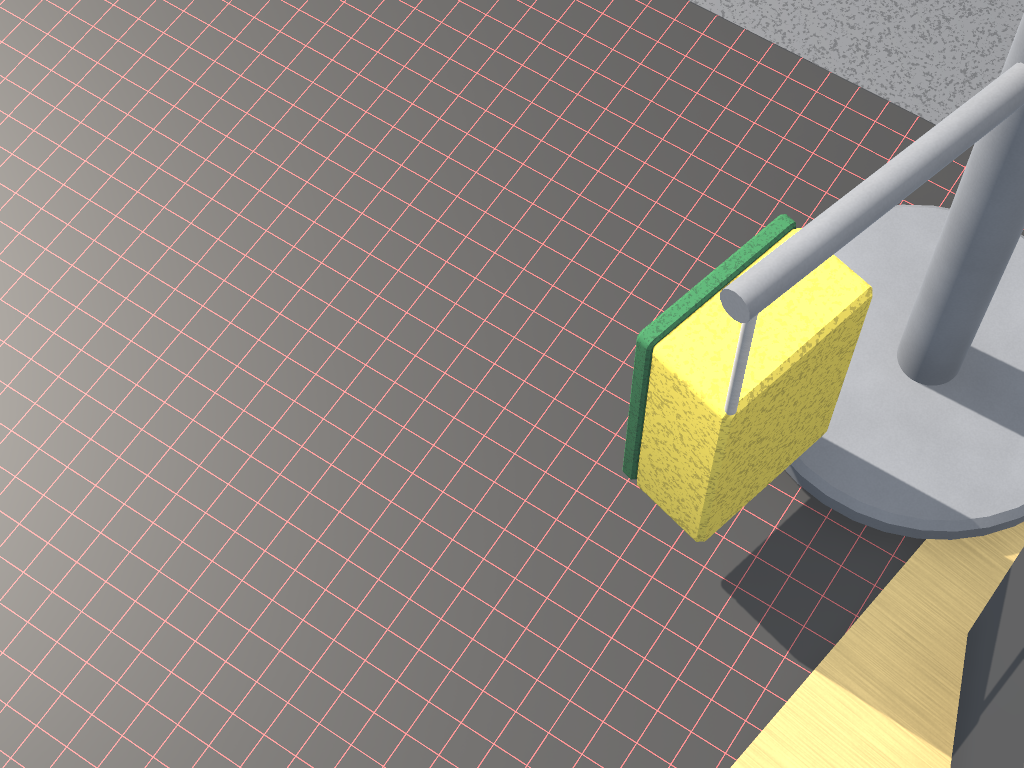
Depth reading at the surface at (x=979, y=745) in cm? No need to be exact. Looks like 57 cm.
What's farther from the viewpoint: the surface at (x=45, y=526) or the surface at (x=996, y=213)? The surface at (x=45, y=526), I'd say.
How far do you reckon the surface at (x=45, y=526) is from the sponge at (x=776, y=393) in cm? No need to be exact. They're about 29 cm apart.
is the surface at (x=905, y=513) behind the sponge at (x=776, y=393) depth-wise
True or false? True
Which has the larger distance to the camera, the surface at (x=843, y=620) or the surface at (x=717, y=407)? That's the surface at (x=843, y=620).
